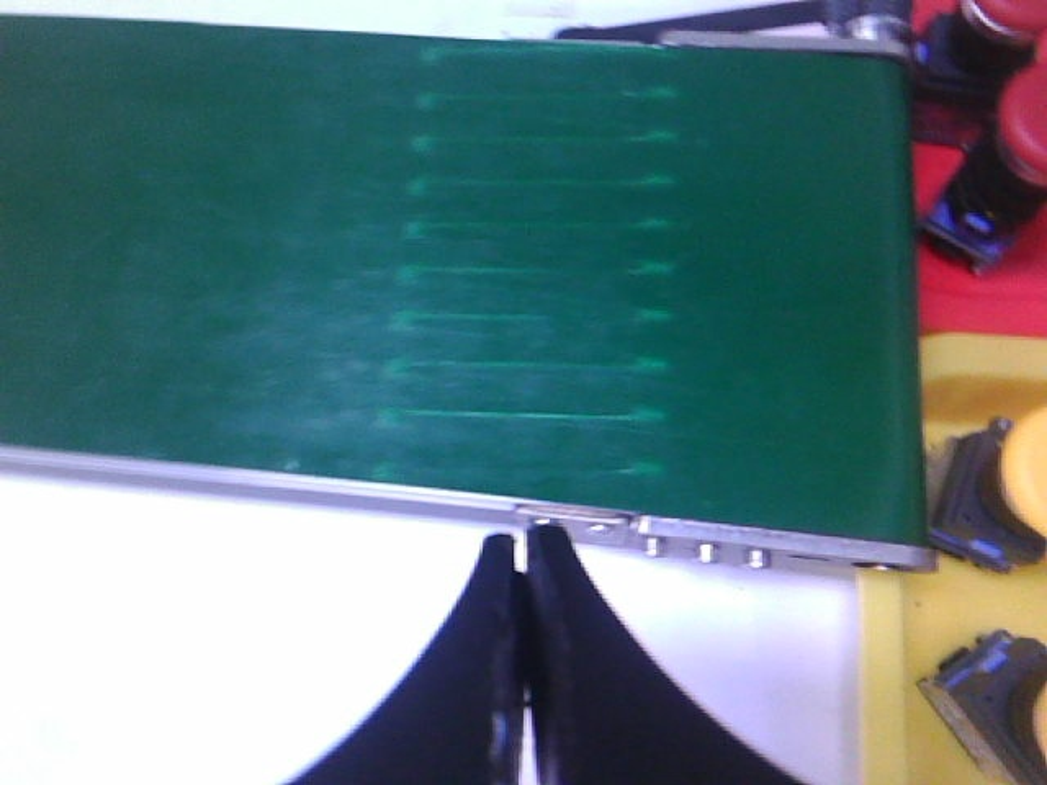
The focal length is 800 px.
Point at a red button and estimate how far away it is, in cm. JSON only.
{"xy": [1023, 105], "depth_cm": 23.8}
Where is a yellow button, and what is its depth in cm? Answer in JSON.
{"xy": [1023, 458], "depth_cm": 21.1}
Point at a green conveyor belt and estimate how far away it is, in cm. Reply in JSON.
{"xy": [579, 273], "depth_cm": 23.9}
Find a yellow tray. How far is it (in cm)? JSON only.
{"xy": [979, 376], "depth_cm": 26.7}
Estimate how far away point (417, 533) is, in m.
0.293
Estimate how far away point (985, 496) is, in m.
0.239
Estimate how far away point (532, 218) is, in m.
0.245
